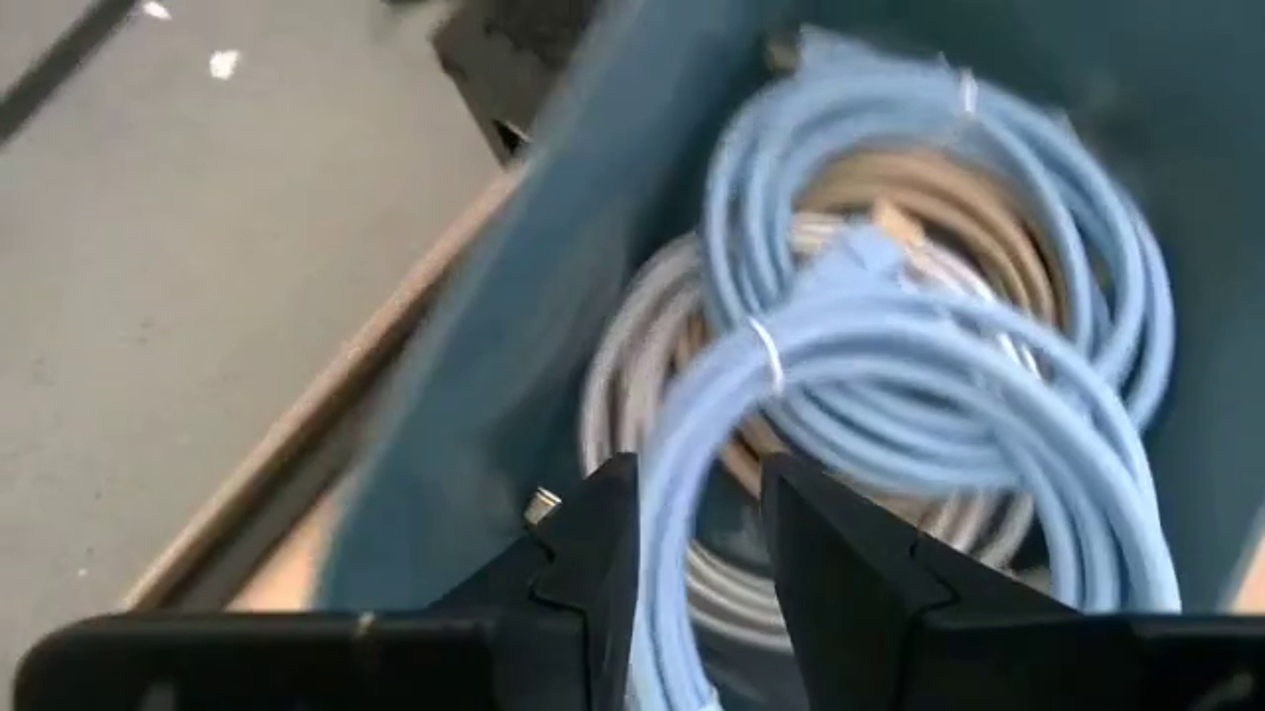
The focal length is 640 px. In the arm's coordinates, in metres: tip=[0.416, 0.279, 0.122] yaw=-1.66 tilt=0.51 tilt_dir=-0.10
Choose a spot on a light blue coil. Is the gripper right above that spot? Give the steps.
Light blue coil: pixel (665, 518)
Where the gripper would land: (683, 472)
Error right in the picture ≈ -0.004 m
Error up in the picture ≈ -0.009 m
Picture right, in the arm's axes = (cos(yaw), sin(yaw)) = (cos(-1.66), sin(-1.66)) = (-0.089, -0.996)
Picture up, in the arm's axes = (-sin(yaw), cos(yaw)) = (0.996, -0.089)
Move = error right · picture right + error up · picture up = -0.004 · (-0.089, -0.996) + (-0.009) · (0.996, -0.089) = (-0.009, 0.005) m
Goal = tip + move = (0.416, 0.279) + (-0.009, 0.005) = (0.407, 0.284) m
Distance to move = √((-0.009)² + 0.005²) = 0.010 m
Lined up (within 0.02 m)? 0.010 < 0.02, so yes
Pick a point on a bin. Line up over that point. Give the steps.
Bin: pixel (497, 336)
Where the gripper would land: (683, 472)
Error right in the picture ≈ -0.039 m
Error up in the picture ≈ 0.029 m
Picture right, in the arm's axes = (cos(yaw), sin(yaw)) = (cos(-1.66), sin(-1.66)) = (-0.089, -0.996)
Picture up, in the arm's axes = (-sin(yaw), cos(yaw)) = (0.996, -0.089)
Move = error right · picture right + error up · picture up = -0.039 · (-0.089, -0.996) + 0.029 · (0.996, -0.089) = (0.032, 0.036) m
Goal = tip + move = (0.416, 0.279) + (0.032, 0.036) = (0.448, 0.315) m
Distance to move = √(0.032² + 0.036²) = 0.048 m
Lined up before the move (within 0.02 m)? 0.048 ≥ 0.02, so no
